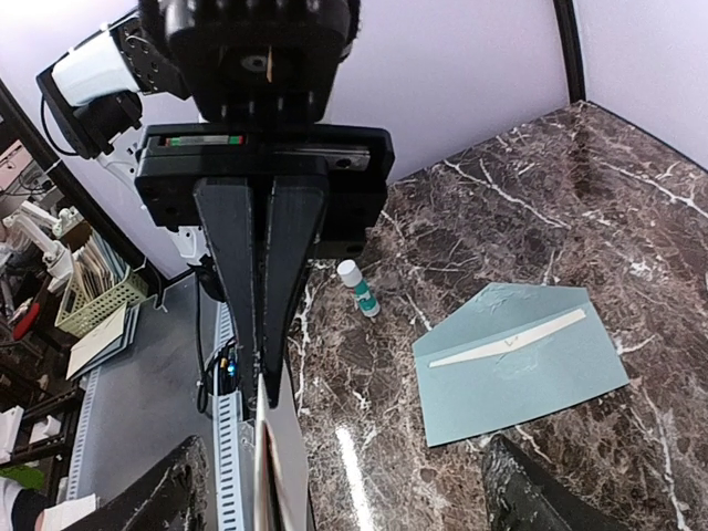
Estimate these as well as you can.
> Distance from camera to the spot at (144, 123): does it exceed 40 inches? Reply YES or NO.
NO
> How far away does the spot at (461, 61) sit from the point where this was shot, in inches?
about 23.8 inches
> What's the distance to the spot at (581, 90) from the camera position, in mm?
about 648 millimeters
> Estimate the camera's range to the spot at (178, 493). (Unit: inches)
about 2.9 inches
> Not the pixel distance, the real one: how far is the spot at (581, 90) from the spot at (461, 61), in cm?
about 30.0 centimeters
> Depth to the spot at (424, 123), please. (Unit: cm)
about 66.7 centimeters
